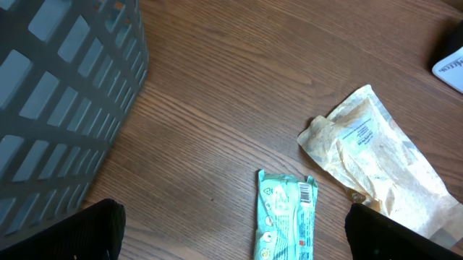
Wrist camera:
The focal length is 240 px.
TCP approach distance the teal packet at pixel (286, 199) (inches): 6.1
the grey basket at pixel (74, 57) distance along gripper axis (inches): 3.0
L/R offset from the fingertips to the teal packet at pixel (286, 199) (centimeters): 6.9 right
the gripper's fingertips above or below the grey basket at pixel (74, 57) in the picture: below
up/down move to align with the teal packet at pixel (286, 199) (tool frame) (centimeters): 13.6 down
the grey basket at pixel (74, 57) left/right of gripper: left
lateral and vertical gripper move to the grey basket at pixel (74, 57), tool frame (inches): 3.7 left / 2.0 up
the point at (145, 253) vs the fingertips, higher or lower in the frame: lower
